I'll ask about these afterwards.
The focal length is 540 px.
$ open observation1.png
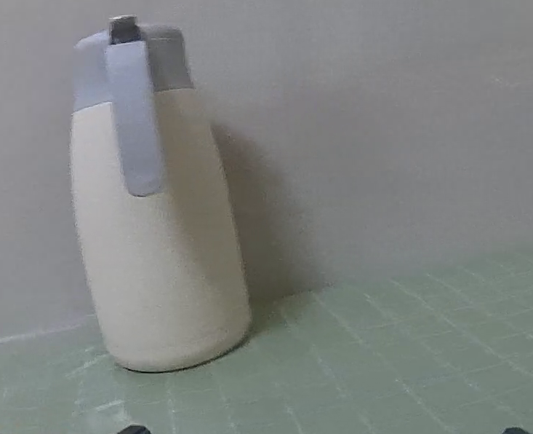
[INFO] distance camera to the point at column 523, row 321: 38 centimeters.
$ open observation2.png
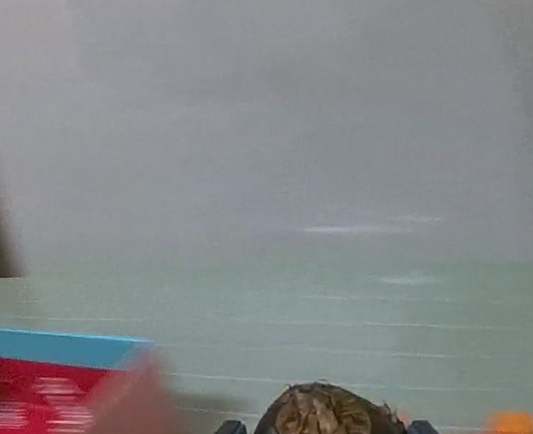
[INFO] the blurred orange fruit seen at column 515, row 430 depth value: 20 centimeters.
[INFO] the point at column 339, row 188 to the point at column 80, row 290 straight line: 28 centimeters.
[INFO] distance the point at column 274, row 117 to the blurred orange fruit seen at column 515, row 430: 36 centimeters.
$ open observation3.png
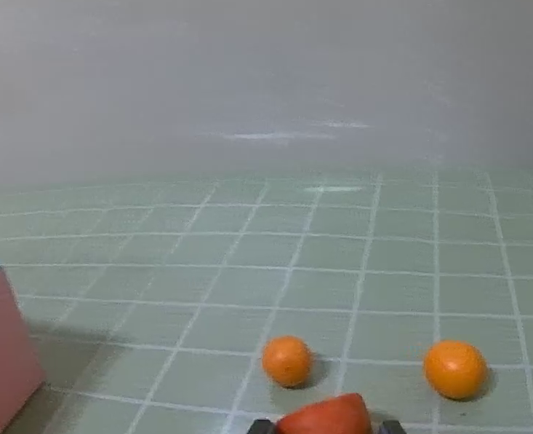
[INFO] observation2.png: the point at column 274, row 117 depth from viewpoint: 49 centimeters.
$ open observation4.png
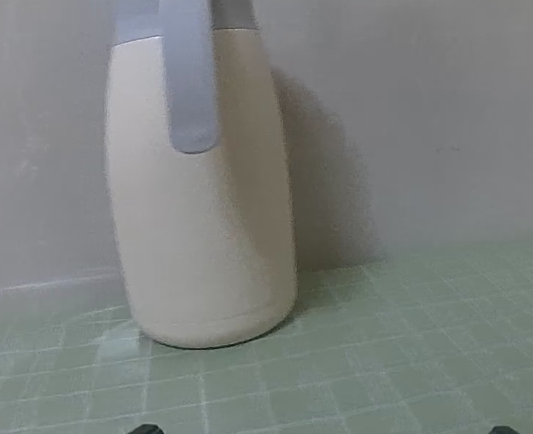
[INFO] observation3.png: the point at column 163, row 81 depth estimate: 44 centimeters.
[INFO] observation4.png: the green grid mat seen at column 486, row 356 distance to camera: 32 centimeters.
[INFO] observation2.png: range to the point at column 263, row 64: 48 centimeters.
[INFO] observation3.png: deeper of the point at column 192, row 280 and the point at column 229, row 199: The point at column 229, row 199.
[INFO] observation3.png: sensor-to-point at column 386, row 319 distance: 23 centimeters.
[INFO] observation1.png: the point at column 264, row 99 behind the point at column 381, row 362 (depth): 16 centimeters.
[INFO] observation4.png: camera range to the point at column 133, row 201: 34 centimeters.
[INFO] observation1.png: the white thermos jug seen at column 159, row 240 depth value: 38 centimeters.
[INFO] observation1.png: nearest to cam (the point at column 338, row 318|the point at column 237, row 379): The point at column 237, row 379.
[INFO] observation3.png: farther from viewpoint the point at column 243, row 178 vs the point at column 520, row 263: The point at column 243, row 178.
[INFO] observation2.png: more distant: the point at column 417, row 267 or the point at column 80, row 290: The point at column 80, row 290.
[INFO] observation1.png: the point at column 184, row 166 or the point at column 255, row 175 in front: The point at column 184, row 166.
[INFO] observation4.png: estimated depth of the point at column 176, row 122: 28 centimeters.
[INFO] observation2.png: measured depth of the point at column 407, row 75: 43 centimeters.
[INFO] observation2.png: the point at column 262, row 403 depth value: 29 centimeters.
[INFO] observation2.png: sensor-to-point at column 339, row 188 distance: 49 centimeters.
